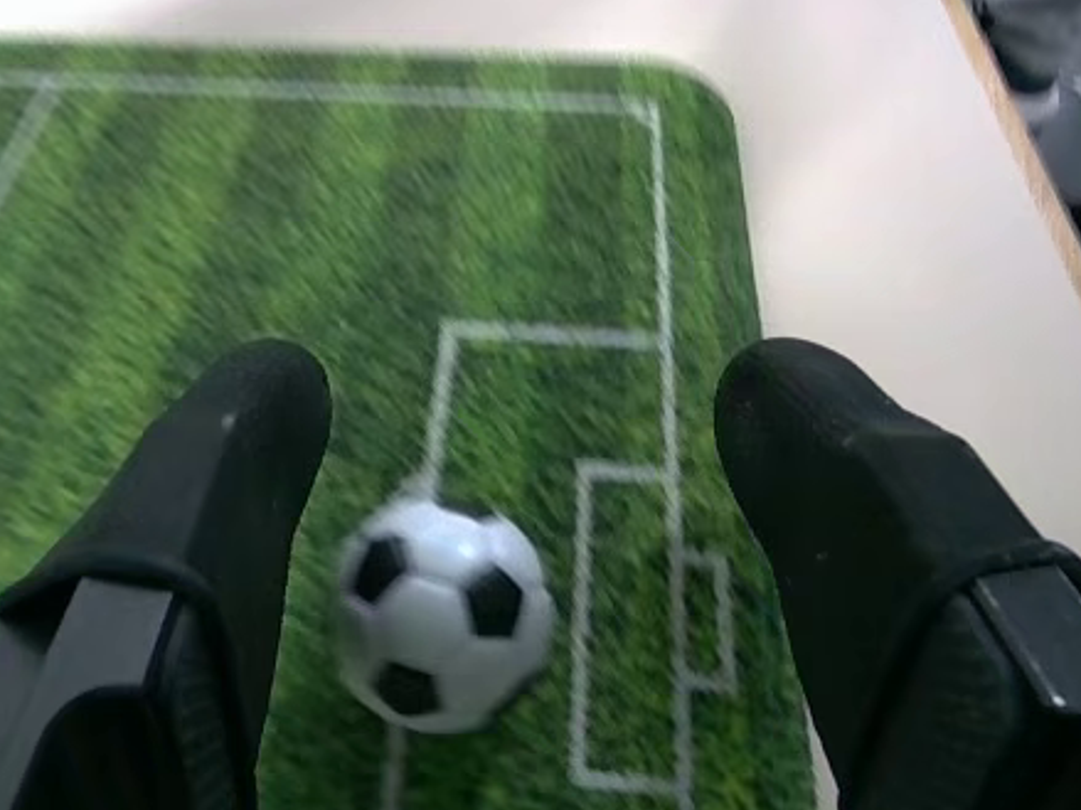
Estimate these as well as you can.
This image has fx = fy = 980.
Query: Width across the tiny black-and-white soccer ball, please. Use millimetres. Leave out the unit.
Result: 22
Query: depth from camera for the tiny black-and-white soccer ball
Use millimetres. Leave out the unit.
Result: 97
